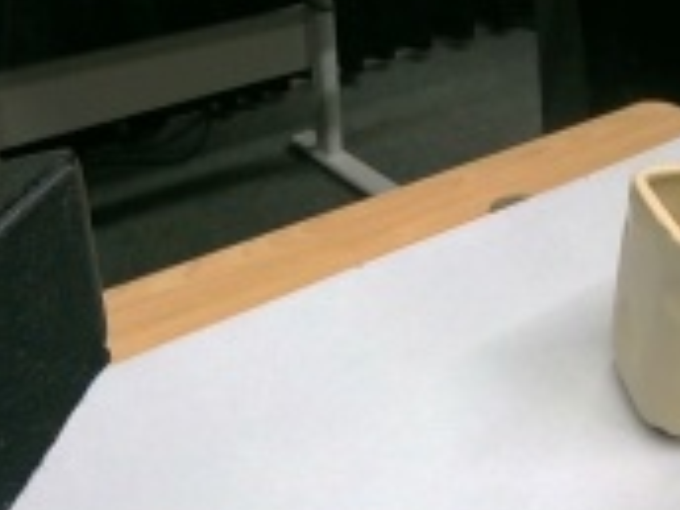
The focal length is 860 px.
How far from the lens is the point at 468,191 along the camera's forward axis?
2.154 ft

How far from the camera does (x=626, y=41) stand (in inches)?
60.94

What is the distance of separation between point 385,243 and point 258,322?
13.7 centimetres

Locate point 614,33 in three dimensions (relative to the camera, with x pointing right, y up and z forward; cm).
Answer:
(52.0, 41.9, 155.9)

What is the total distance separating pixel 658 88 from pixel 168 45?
3.365 feet

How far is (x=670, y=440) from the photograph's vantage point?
39.1cm

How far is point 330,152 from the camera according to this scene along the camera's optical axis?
83.11 inches

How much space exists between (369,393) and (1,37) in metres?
1.862

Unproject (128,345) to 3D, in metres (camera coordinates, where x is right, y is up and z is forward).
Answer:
(-0.119, -0.052, 0.514)

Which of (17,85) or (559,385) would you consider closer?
(559,385)

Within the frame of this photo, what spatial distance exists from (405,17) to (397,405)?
240.7cm

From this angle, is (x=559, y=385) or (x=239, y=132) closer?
(x=559, y=385)

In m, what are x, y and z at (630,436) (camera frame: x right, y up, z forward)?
(0.138, -0.086, 0.395)

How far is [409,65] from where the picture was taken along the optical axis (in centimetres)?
274.7

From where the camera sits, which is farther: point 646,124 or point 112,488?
point 646,124

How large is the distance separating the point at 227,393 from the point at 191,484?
0.202 feet

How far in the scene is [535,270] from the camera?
1.714 ft

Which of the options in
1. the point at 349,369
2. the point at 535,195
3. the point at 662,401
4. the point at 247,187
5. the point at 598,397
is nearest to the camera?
the point at 662,401

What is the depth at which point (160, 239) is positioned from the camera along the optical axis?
6.268 feet

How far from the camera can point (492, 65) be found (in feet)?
8.870

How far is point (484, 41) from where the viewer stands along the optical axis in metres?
2.916

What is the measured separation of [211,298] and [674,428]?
294 mm

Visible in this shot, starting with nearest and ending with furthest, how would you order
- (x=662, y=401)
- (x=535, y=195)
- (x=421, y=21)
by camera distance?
1. (x=662, y=401)
2. (x=535, y=195)
3. (x=421, y=21)
